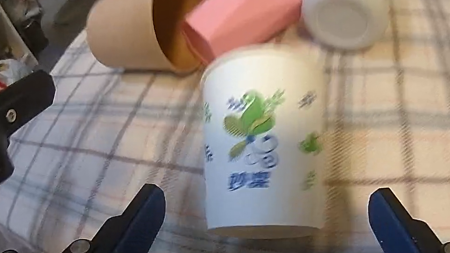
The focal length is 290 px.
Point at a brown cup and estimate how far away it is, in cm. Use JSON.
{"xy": [134, 24], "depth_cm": 19.0}
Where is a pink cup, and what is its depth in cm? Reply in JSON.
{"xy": [258, 2], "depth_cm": 21.3}
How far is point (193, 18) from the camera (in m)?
0.204
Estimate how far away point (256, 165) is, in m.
0.116
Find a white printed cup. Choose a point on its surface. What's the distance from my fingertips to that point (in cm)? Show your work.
Where the fingertips would meet: at (270, 189), depth ≈ 12.9 cm
White printed cup: at (263, 102), depth ≈ 12.5 cm
Ahead = object depth - fingertip depth = 12.5 - 12.9 = -0.4 cm
Right of the fingertips ≈ -0.3 cm
Down from the fingertips ≈ -4.0 cm
Distance = √(ahead² + right² + down²) = √((-0.4)² + (-0.3)² + (-4.0)²) = 4.0 cm
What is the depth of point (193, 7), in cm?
24.9
